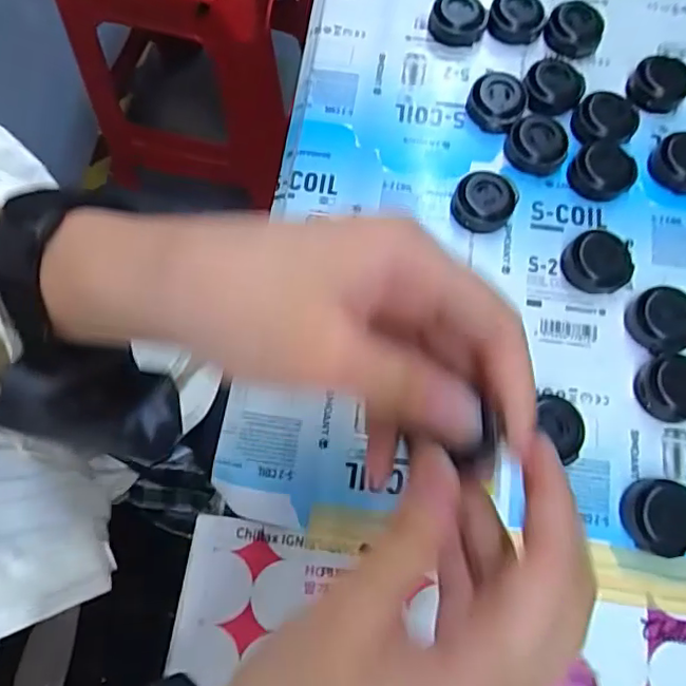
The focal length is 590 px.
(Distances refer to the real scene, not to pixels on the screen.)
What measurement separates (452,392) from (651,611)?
0.157m

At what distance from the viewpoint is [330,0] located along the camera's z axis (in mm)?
343

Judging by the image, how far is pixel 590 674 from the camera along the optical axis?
0.768ft

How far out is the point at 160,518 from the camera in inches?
13.40

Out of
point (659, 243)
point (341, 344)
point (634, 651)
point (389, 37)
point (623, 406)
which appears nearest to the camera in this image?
point (341, 344)

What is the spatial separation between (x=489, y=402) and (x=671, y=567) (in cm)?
14.4

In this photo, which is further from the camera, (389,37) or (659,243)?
(389,37)

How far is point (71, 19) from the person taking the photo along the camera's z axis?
2.617 ft

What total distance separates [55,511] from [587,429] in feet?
0.722

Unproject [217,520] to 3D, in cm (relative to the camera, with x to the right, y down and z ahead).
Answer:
(-5.2, 7.4, 24.9)

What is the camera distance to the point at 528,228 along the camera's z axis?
29.6 cm

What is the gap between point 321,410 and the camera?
26.5 cm

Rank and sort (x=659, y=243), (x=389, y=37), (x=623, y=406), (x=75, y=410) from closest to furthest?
1. (x=75, y=410)
2. (x=623, y=406)
3. (x=659, y=243)
4. (x=389, y=37)

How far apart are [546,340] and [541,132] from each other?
0.353ft

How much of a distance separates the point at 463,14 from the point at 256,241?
246mm

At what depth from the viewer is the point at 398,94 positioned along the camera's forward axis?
321 millimetres

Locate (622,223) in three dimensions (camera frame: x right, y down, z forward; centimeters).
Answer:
(14.0, -6.0, 29.9)

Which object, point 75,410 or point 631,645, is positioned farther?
point 631,645

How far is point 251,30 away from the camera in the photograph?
0.752 m

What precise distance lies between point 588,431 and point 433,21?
236 millimetres

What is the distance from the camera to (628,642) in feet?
0.780

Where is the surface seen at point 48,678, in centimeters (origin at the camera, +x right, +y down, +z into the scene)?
(-12.8, 14.5, 25.7)

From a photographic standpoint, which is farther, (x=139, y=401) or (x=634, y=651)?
(x=634, y=651)
